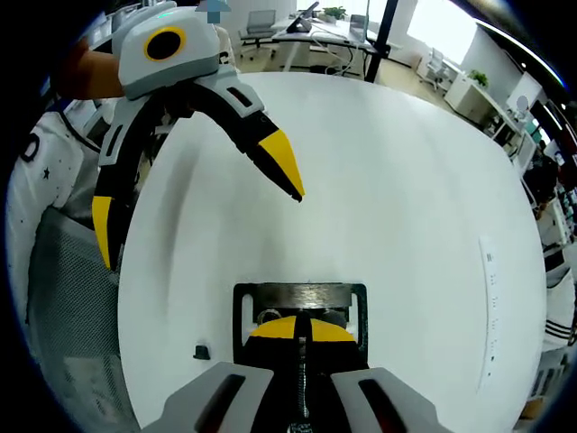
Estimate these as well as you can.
- camera range to pixel [157, 194]: 0.229 meters
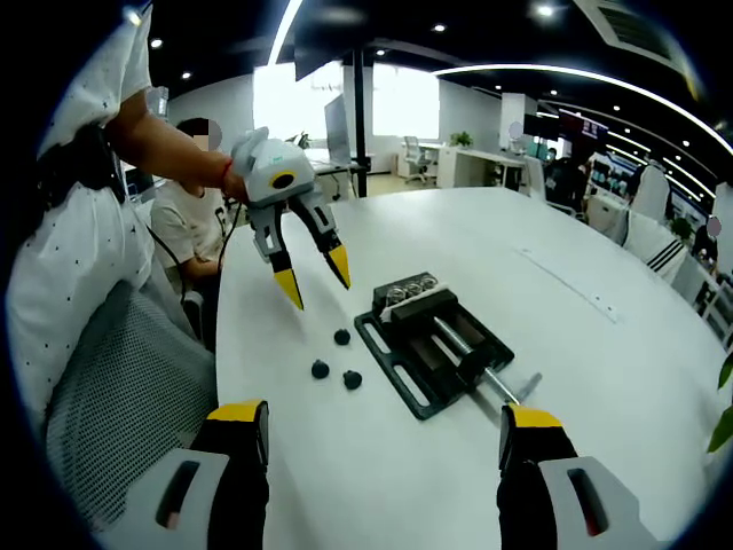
- camera range to pixel [388, 458]: 0.170 meters
